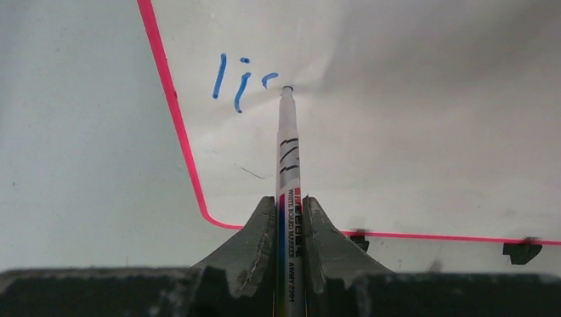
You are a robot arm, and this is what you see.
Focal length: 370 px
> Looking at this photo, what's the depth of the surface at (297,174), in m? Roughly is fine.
I'd say 0.14 meters.
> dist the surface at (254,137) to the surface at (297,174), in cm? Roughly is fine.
Around 9 centimeters, point to point.
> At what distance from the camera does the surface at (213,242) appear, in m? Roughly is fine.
About 0.34 meters.
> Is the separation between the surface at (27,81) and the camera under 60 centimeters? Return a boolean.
True
